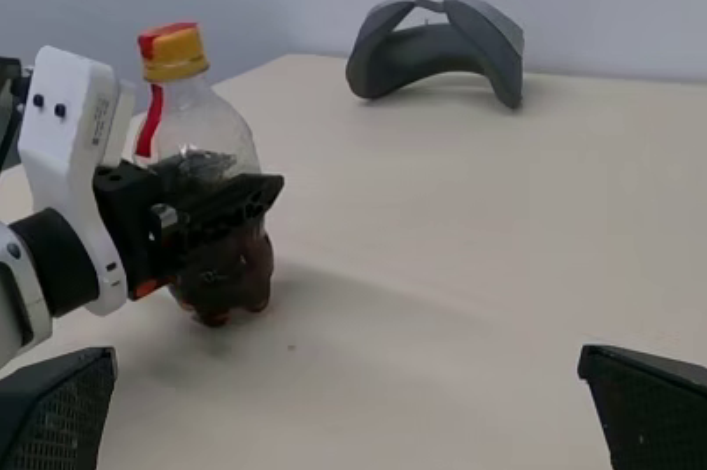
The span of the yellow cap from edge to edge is 29 mm.
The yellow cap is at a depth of 325 mm.
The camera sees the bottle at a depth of 339 mm.
